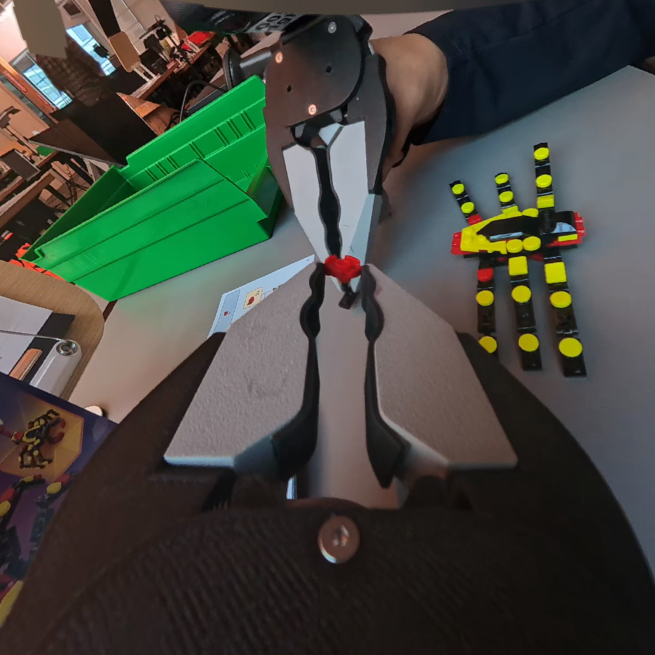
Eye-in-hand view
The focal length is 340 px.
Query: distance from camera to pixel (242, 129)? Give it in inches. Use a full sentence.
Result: The distance between the camera and pixel (242, 129) comes out to 17.6 in.
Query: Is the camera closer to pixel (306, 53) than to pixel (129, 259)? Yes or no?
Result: yes
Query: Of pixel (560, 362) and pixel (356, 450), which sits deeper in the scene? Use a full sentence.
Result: As for pixel (560, 362) and pixel (356, 450), the farther away is pixel (356, 450).
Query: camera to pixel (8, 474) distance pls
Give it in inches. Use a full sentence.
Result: The z-distance from the camera to pixel (8, 474) is 6.4 in.
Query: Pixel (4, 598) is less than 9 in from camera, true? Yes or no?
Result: yes
